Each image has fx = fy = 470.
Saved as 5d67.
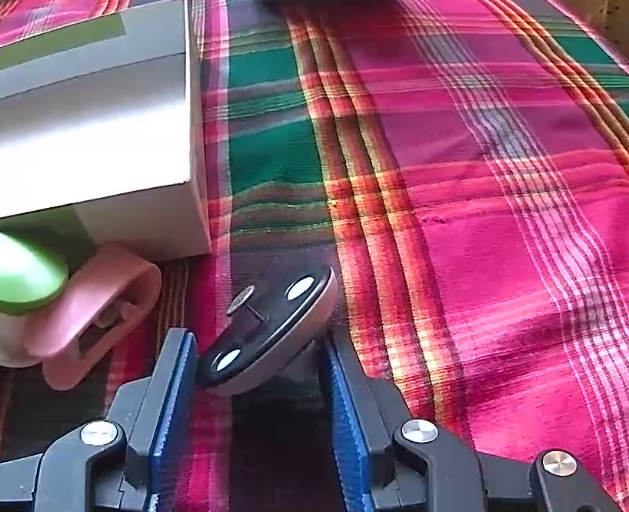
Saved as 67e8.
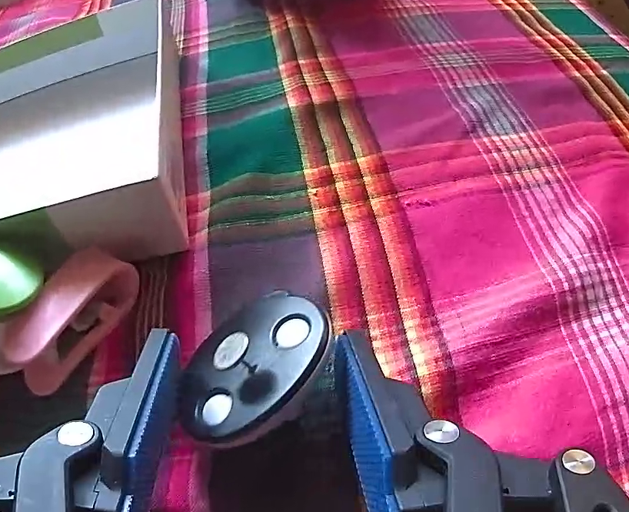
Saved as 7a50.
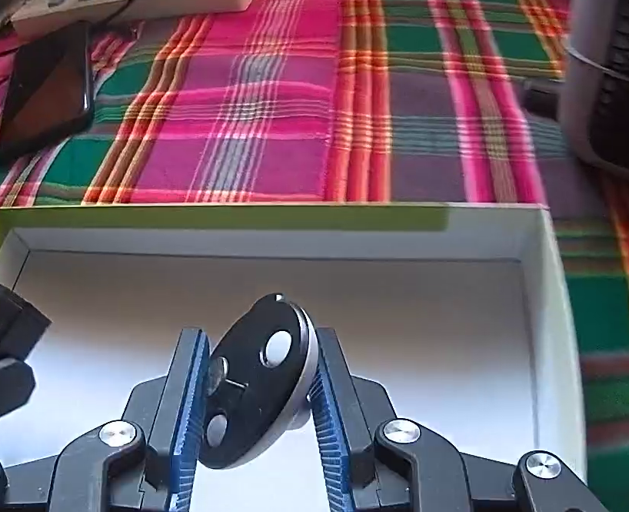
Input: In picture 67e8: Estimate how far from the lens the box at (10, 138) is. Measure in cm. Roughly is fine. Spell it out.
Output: Twenty-one centimetres.
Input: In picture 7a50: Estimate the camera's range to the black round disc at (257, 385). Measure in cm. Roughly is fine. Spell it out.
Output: Eleven centimetres.
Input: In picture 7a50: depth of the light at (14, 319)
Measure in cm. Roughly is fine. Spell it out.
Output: Fourteen centimetres.
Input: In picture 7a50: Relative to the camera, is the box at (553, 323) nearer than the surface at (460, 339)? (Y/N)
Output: Y.
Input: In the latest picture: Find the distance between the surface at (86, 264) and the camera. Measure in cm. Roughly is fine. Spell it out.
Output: Twenty-one centimetres.
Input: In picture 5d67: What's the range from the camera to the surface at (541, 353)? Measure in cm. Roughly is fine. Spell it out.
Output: Fourteen centimetres.
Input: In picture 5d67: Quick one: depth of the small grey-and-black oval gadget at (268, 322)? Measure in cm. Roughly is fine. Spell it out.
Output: Eleven centimetres.
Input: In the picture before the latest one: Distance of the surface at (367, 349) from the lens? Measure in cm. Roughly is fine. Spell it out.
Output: Eleven centimetres.
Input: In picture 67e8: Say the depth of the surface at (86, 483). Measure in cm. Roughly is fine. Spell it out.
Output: Seven centimetres.
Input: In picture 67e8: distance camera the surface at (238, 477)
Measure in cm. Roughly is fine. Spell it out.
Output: Eleven centimetres.
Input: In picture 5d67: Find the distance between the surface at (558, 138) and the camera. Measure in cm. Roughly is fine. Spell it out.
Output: Twenty centimetres.
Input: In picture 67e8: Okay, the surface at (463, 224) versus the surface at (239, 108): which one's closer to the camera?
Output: The surface at (463, 224).
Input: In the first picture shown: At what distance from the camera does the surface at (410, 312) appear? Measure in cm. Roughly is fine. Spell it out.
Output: Fifteen centimetres.
